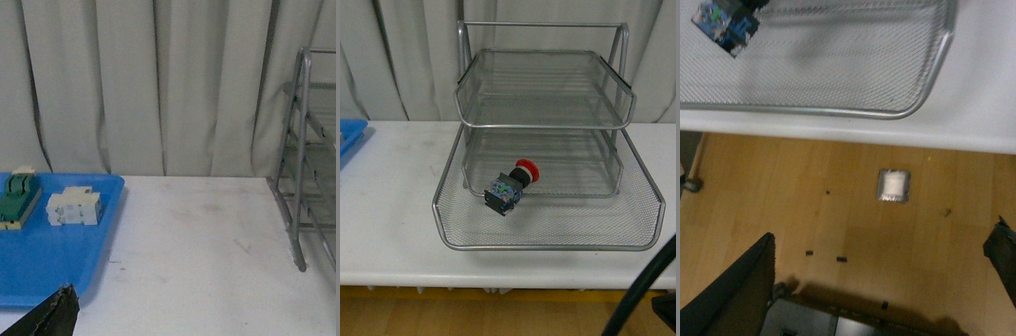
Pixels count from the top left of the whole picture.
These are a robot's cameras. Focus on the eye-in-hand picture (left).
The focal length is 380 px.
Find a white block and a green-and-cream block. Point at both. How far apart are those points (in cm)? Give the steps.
White block: pixel (74, 207), depth ~ 58.4 cm
Green-and-cream block: pixel (15, 201), depth ~ 60.4 cm
Offset across the image ~ 10.2 cm
Depth offset = 60.4 - 58.4 = 2.0 cm
Straight-line distance = sqrt(offset across the image**2 + depth offset**2) = sqrt(10.2**2 + 2.0**2) = 10.4 cm
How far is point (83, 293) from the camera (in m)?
0.47
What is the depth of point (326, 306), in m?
0.47
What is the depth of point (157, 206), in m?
0.66
